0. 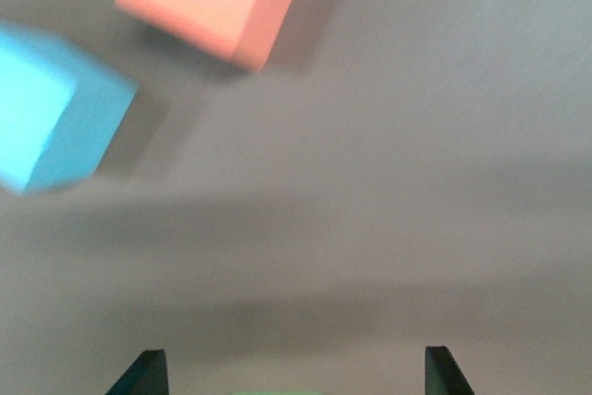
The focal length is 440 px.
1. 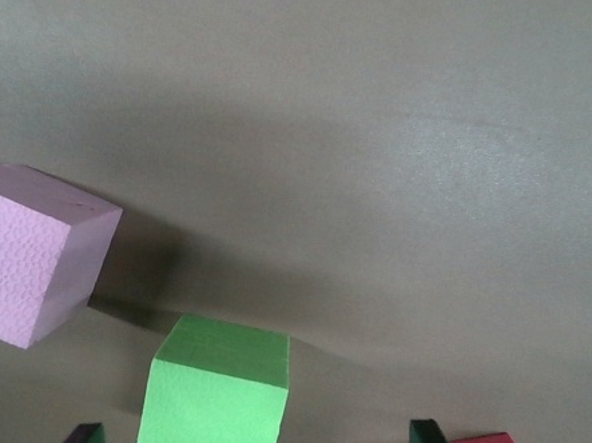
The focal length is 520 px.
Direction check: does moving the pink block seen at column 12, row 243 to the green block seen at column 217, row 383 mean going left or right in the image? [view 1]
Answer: right
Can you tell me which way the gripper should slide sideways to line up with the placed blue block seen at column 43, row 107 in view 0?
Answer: left
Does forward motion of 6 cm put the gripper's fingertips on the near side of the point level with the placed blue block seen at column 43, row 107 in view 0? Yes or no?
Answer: no
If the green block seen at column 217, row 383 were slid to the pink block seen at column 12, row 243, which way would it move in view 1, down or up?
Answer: up
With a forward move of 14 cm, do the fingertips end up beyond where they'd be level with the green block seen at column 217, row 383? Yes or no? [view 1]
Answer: yes
